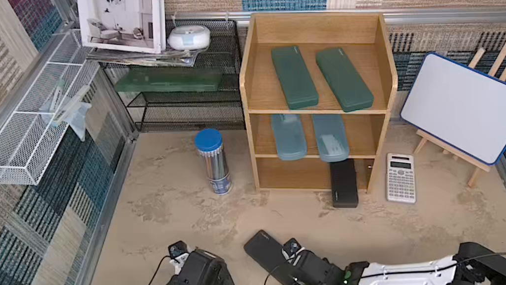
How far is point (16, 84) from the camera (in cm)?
77.1
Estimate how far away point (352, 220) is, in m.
1.012
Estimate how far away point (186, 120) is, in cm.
124.2
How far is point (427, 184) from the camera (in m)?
1.092
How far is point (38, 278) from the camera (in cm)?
82.4
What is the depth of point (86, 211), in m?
1.023
